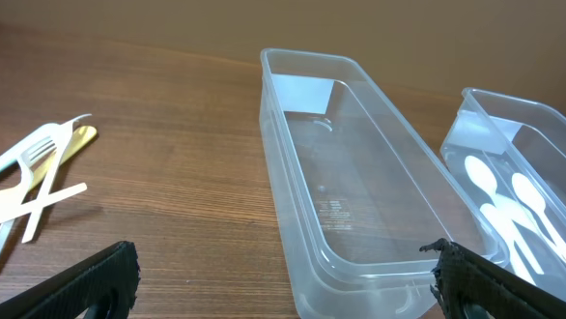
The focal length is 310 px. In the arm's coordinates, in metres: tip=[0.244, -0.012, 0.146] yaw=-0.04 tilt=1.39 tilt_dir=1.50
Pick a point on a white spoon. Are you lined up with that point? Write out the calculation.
White spoon: at (480, 174)
Spot straight below the gripper: below the image
Gap right in the image ≈ 0.292 m
Gap up in the image ≈ 0.260 m
Image right, in the arm's axes = (cos(yaw), sin(yaw)) = (cos(-0.04), sin(-0.04)) = (0.999, -0.040)
Image up, in the arm's axes = (-sin(yaw), cos(yaw)) = (0.040, 0.999)
Move = gap right × image right + gap up × image up = 0.292 × (0.999, -0.040) + 0.260 × (0.040, 0.999) = (0.302, 0.248) m
Target = tip + move = (0.244, -0.012) + (0.302, 0.248) = (0.546, 0.236) m
Distance to move = √(0.302² + 0.248²) = 0.391 m
Lined up (within 0.02 m)? 0.391 ≥ 0.02, so no
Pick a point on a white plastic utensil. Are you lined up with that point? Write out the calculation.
White plastic utensil: at (525, 191)
Spot straight below the gripper: below the image
Gap right in the image ≈ 0.313 m
Gap up in the image ≈ 0.211 m
Image right, in the arm's axes = (cos(yaw), sin(yaw)) = (cos(-0.04), sin(-0.04)) = (0.999, -0.040)
Image up, in the arm's axes = (-sin(yaw), cos(yaw)) = (0.040, 0.999)
Move = gap right × image right + gap up × image up = 0.313 × (0.999, -0.040) + 0.211 × (0.040, 0.999) = (0.321, 0.198) m
Target = tip + move = (0.244, -0.012) + (0.321, 0.198) = (0.565, 0.186) m
Distance to move = √(0.321² + 0.198²) = 0.377 m
Lined up (within 0.02 m)? 0.377 ≥ 0.02, so no
